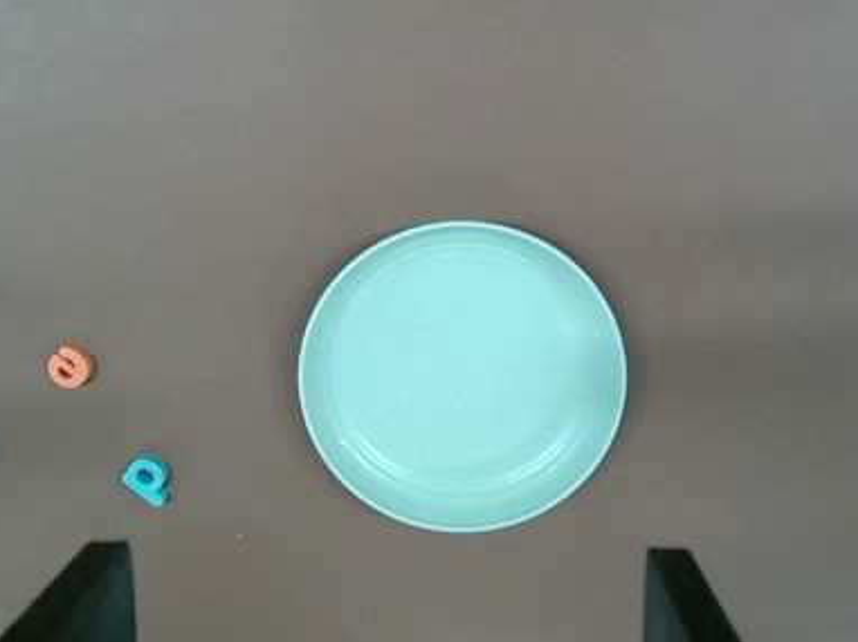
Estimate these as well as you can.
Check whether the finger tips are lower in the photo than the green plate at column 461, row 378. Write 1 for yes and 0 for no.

1

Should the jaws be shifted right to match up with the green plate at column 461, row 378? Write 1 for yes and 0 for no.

1

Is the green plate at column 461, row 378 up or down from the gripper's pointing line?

down

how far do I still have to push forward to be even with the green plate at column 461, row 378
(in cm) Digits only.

37.9

